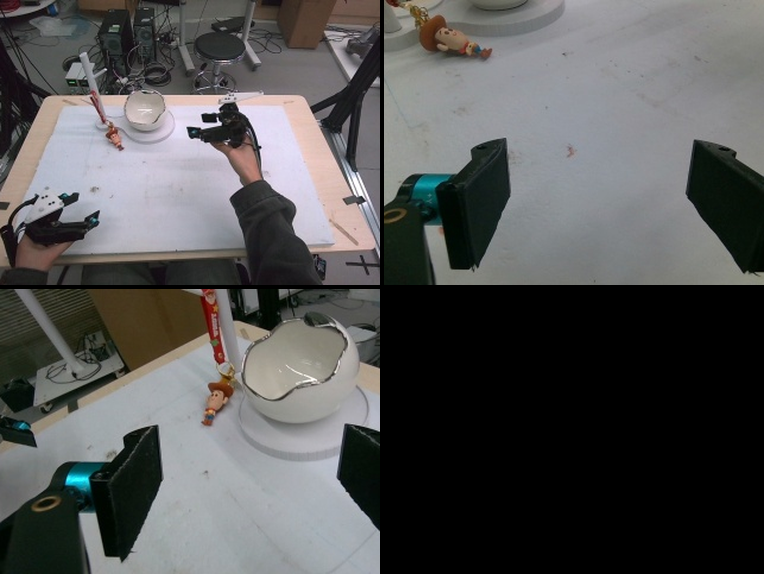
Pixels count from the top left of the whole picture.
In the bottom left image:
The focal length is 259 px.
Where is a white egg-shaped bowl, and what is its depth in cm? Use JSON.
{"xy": [298, 365], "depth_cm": 34.8}
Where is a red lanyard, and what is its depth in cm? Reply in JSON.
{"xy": [212, 321], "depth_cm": 36.9}
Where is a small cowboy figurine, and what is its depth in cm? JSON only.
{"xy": [216, 401], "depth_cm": 38.1}
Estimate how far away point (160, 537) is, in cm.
26.8
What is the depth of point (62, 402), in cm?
187.4
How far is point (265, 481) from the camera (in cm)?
28.7
